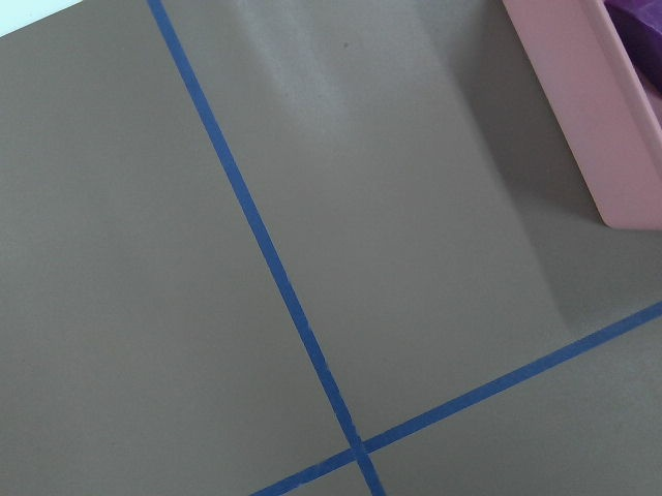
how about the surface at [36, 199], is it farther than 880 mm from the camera no
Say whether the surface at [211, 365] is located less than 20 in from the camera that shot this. yes
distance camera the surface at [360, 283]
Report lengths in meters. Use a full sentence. The distance from the camera to the surface at [360, 283] is 0.369 m.
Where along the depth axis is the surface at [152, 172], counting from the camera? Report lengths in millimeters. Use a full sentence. The distance between the lens and the surface at [152, 172] is 369 mm.
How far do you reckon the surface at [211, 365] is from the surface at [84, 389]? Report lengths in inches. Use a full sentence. The distance from the surface at [211, 365] to the surface at [84, 389] is 3.8 in.
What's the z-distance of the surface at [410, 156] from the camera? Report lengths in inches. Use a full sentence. In this image, the depth of the surface at [410, 156] is roughly 14.7 in.
